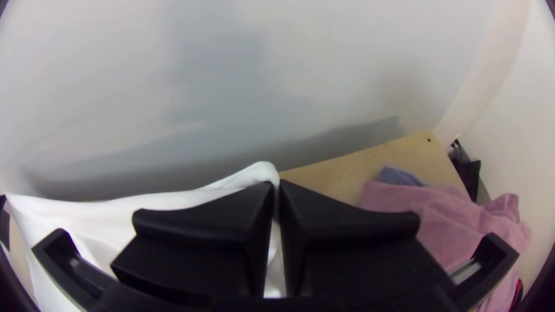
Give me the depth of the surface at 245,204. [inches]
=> 2.4 in
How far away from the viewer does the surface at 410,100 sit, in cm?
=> 32.4 cm
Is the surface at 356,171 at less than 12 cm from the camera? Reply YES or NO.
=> NO
